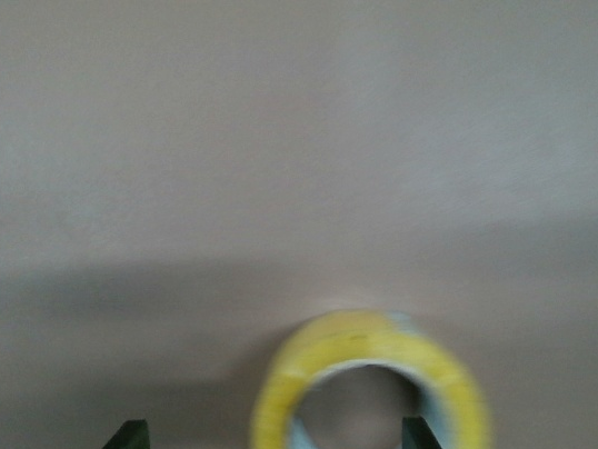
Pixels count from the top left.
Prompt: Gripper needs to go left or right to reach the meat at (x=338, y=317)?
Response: The camera can't see the meat from here.

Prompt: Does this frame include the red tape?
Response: No.

